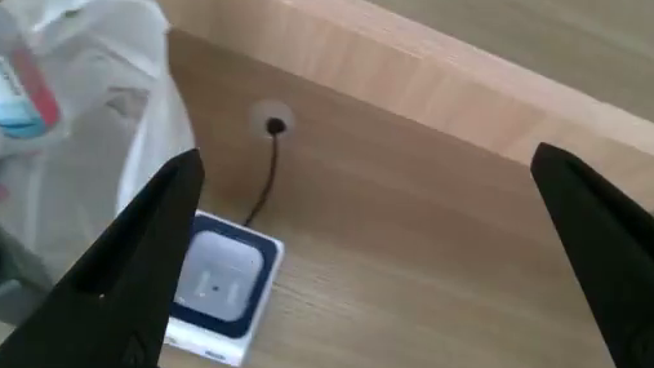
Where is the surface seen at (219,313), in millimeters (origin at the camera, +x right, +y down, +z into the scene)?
(-95, 115, 373)

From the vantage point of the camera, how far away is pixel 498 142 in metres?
0.562

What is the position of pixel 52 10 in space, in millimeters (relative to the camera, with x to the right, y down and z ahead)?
(-225, -142, 342)

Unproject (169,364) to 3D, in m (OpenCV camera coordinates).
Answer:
(-0.141, 0.162, 0.376)

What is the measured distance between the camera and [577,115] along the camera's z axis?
1.112ft

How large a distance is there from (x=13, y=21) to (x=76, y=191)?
165 millimetres

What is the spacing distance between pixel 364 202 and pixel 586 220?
0.409m

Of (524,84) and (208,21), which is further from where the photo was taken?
(208,21)

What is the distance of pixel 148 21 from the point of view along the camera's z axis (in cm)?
39.9

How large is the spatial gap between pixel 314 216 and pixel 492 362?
0.261 meters

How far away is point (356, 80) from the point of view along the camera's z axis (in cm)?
52.5

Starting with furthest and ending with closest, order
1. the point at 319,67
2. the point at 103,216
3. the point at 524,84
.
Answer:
the point at 319,67
the point at 103,216
the point at 524,84

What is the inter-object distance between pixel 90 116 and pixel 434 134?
41.2 cm

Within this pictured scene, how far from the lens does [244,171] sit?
1.572 ft

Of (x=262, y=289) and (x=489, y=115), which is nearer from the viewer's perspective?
(x=262, y=289)

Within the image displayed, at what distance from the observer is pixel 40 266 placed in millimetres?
362

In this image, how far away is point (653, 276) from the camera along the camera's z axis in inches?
2.99

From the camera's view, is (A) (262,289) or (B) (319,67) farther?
(B) (319,67)

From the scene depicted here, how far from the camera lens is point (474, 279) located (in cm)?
50.6

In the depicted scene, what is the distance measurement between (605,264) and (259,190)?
41.0 cm

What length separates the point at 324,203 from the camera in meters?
0.490

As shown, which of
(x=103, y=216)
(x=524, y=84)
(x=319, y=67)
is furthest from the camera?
(x=319, y=67)

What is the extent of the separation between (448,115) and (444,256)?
180mm
